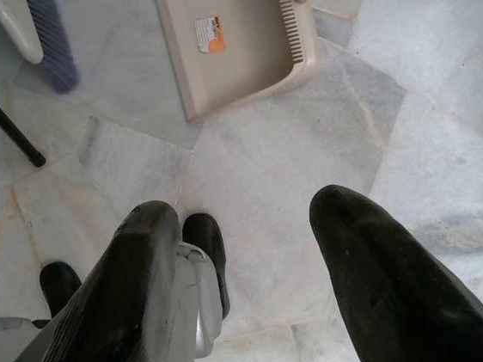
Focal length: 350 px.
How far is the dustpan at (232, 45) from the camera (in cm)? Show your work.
True size ≈ 24.5 cm
Edges: (171, 61), (314, 24)
Size in pixels = √((314 - 171)² + (61 - 24)²) = 148 px
Depth = focal length · true size / size in pixels = 350 · 24.5 / 148 = 57.9 cm
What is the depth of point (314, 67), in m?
0.548
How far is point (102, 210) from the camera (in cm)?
63.8
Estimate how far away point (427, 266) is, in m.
0.062
